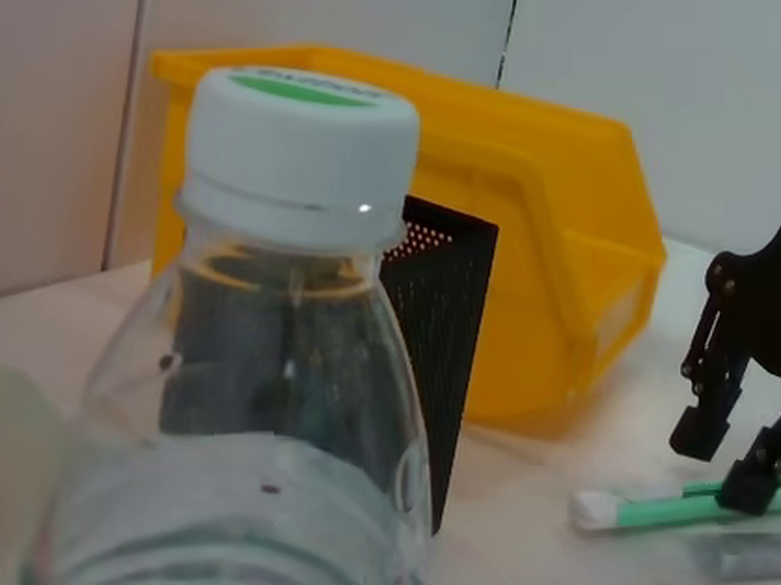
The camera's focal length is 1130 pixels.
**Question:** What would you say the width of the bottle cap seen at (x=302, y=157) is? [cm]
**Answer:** That'd be about 3.0 centimetres.

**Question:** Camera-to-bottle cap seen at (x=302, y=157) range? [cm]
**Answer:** 14.6 centimetres.

